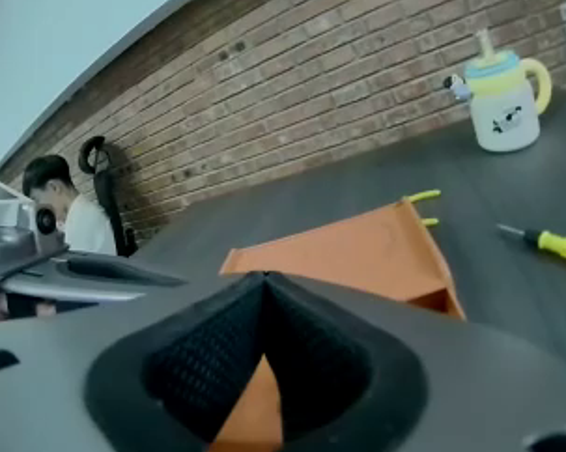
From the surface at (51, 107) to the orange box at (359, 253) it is 61.2 inches.
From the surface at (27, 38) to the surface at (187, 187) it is 45.3 inches.
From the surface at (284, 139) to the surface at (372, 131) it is 11.7 inches.
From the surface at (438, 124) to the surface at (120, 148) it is 52.5 inches.
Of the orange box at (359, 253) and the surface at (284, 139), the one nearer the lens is the orange box at (359, 253).
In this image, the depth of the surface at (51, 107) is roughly 41.7 inches.
